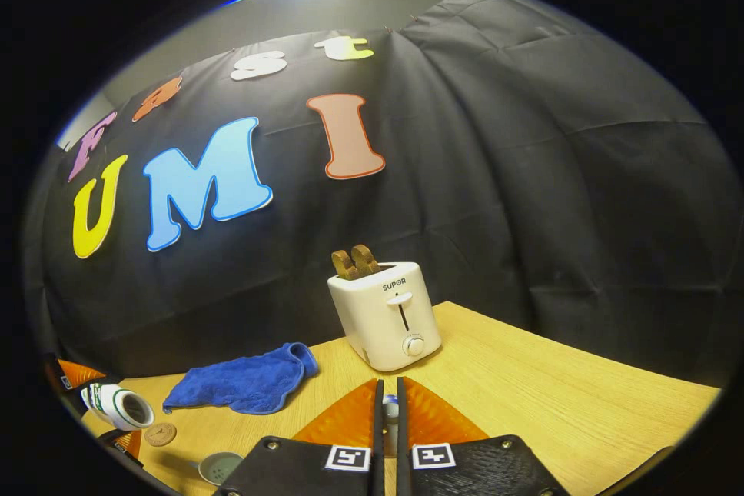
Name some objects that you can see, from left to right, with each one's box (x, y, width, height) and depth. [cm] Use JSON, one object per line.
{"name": "colorful letter cutout", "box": [144, 117, 129, 134], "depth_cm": 44.5}
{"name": "blue cloth", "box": [163, 342, 155, 72], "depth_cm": 34.2}
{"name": "colorful letter cutout", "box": [307, 94, 78, 85], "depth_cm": 55.9}
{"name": "white toaster", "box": [327, 262, 114, 109], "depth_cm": 32.2}

